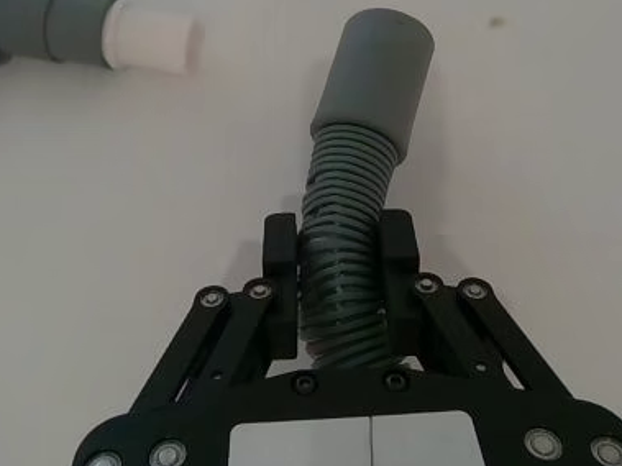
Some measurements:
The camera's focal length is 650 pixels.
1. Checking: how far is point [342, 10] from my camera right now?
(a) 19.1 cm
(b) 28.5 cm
a
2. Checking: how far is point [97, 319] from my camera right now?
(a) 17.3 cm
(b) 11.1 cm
a
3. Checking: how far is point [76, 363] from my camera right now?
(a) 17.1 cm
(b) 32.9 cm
a
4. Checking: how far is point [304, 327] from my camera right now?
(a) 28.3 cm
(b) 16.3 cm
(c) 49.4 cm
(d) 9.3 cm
b
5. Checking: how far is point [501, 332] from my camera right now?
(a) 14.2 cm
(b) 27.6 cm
a
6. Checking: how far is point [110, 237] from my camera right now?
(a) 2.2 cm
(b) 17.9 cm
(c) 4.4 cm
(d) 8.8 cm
b
